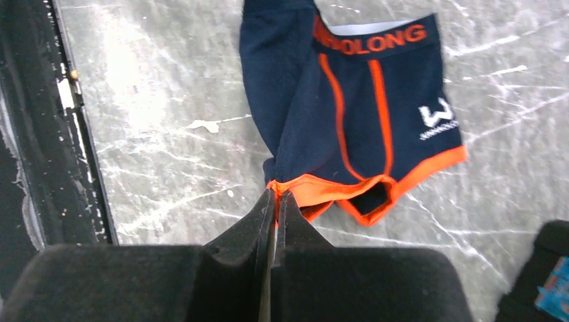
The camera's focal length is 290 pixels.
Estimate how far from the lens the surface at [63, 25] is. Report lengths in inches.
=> 11.9 inches
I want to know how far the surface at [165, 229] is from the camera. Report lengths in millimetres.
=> 333 millimetres
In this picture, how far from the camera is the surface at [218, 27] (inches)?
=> 12.8 inches
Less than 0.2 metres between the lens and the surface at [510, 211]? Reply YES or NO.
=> NO
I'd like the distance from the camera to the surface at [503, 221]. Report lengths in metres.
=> 0.396 metres
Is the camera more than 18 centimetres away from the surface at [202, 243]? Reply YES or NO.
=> YES
